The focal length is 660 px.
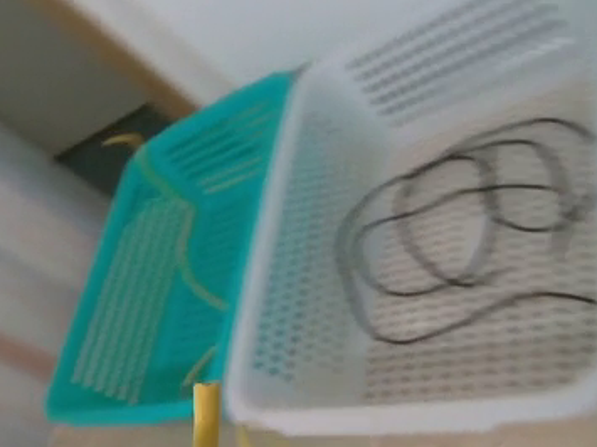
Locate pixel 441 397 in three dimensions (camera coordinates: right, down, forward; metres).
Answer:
(0.098, 0.122, 0.473)

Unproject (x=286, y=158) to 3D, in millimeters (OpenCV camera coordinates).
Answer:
(-12, -55, 578)

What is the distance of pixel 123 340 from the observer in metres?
0.704

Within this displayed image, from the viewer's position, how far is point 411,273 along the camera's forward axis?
1.802 ft

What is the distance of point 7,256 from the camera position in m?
0.874

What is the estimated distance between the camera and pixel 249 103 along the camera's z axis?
69.0cm

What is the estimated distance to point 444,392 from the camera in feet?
1.549

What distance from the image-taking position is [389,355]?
520 millimetres

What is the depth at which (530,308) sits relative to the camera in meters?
0.465

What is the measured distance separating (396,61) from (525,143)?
5.05 inches

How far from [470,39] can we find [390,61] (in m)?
0.067

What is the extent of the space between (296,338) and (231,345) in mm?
53

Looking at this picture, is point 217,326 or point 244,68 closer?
point 217,326

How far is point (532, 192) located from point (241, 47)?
391mm

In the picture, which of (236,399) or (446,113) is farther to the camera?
(446,113)

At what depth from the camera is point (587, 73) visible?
1.763ft

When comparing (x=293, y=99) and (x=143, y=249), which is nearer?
(x=293, y=99)

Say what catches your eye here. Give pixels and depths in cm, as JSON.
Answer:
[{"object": "white basket", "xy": [461, 224], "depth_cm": 54.1}]
